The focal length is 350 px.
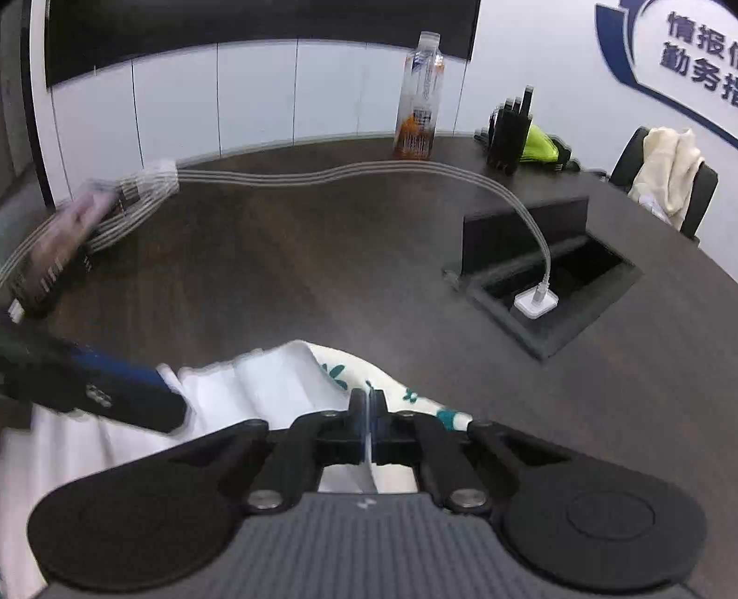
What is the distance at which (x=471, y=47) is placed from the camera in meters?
1.969

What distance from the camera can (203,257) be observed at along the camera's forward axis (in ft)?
0.954

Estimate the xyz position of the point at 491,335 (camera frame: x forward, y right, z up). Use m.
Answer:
(0.253, 0.093, -0.027)

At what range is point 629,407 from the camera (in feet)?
0.678

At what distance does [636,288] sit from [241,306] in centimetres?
43.6

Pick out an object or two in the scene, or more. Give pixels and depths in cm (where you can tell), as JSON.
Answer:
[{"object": "recessed cable box", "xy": [562, 317]}, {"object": "dark wood-grain counter", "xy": [322, 258], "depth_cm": 30.4}, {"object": "pale wall", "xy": [547, 53], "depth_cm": 191.6}]

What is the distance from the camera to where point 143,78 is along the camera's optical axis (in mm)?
1097

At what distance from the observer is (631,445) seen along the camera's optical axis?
18.1cm

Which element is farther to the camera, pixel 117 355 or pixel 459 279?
pixel 459 279

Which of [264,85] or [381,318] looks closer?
[381,318]

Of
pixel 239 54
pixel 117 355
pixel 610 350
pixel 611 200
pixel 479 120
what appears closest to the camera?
pixel 117 355

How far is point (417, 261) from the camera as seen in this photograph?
1.037 feet

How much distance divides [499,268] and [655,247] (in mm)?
409

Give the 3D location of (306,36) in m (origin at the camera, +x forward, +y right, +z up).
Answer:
(1.414, -0.318, 1.374)

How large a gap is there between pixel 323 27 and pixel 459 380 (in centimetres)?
194.5

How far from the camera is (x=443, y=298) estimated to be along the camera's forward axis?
280mm

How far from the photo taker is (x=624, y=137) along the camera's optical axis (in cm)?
173.7

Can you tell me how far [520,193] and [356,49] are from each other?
1690 mm
